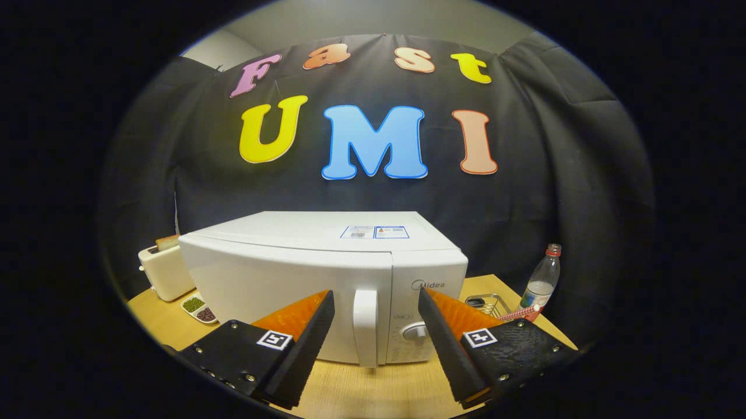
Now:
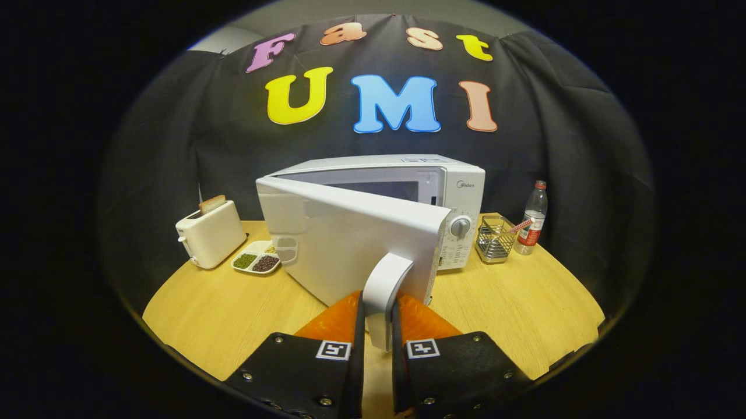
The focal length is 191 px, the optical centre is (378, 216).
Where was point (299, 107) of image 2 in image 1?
[269, 143]
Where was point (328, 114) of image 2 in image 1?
[299, 152]
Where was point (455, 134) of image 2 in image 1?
[445, 180]
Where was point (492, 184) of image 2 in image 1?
[488, 239]
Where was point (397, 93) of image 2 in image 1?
[376, 128]
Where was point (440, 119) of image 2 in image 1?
[427, 160]
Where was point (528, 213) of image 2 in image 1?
[532, 286]
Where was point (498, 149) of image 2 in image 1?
[498, 195]
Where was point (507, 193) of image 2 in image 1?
[508, 249]
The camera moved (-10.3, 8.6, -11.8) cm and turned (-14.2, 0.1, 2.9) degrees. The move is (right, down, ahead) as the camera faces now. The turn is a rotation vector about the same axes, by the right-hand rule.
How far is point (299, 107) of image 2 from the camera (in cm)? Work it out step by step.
In image 1: (269, 143)
Lens distortion: too large to triangulate
Depth by eye ≈ 60.4 cm
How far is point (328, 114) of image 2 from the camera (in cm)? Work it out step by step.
In image 1: (299, 152)
Lens distortion: too large to triangulate
Depth by eye ≈ 62.9 cm
